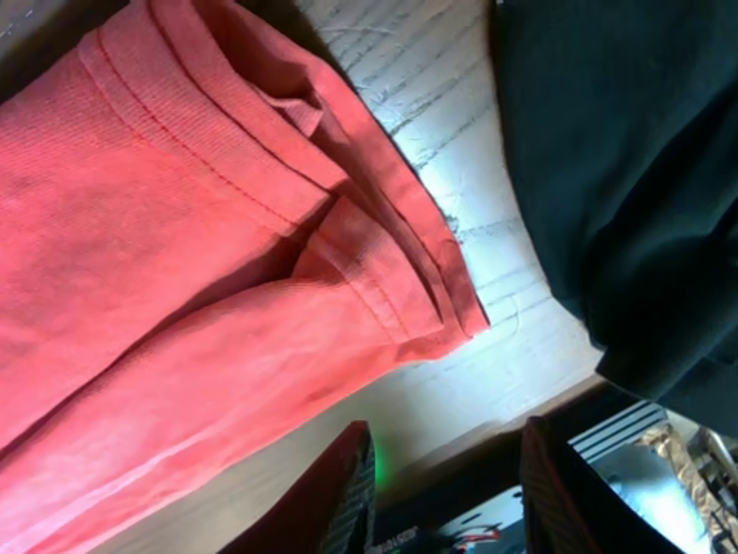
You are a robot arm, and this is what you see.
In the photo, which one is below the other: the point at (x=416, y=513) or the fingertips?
In the photo, the point at (x=416, y=513) is below the fingertips.
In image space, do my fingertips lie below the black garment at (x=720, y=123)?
Yes.
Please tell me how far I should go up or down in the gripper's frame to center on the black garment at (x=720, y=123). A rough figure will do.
Move 0.05 m up.
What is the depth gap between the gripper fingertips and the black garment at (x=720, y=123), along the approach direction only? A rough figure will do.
The black garment at (x=720, y=123) is 0.09 m ahead.
